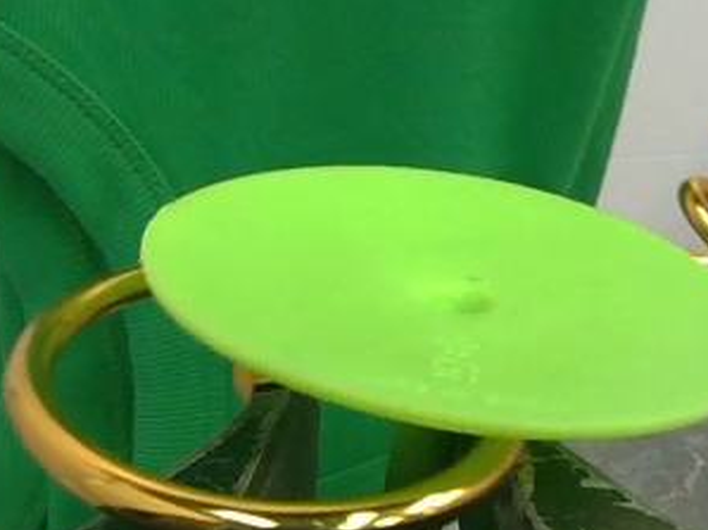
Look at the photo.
Of the spot at pixel (310, 314) and the spot at pixel (390, 222), nearest the camera position is the spot at pixel (310, 314).
The camera's distance to the spot at pixel (196, 72) comes out to 0.21 meters.
The front-to-back separation from the spot at pixel (352, 298) back to the spot at pixel (236, 112) is 0.10 meters.
The range from the camera to the spot at pixel (592, 505) is 0.09 meters.
From the lens, the spot at pixel (666, 407) is about 0.09 meters away.
The Euclidean distance from the spot at pixel (196, 72) to the spot at pixel (390, 222) measures 0.10 meters.
